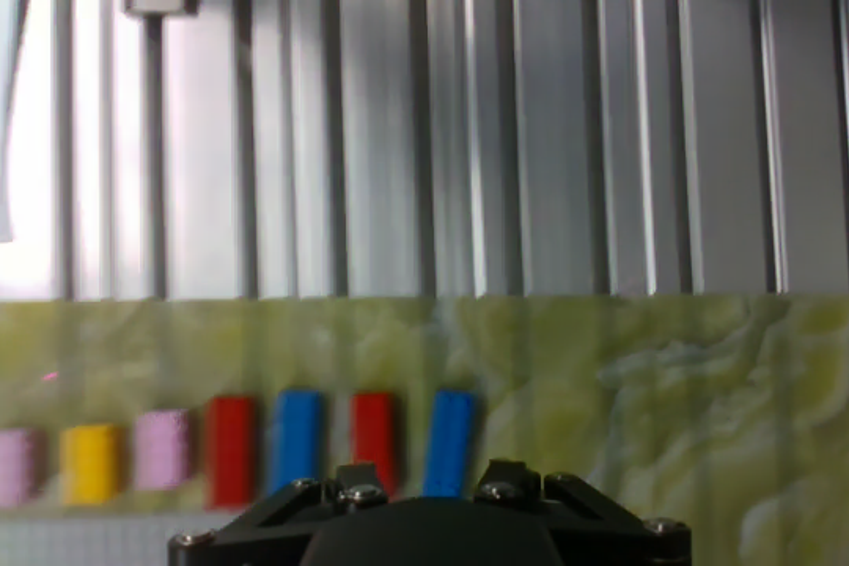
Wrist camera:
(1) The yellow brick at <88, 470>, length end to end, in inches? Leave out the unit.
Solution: 1.3
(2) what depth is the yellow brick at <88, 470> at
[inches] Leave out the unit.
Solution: 11.8
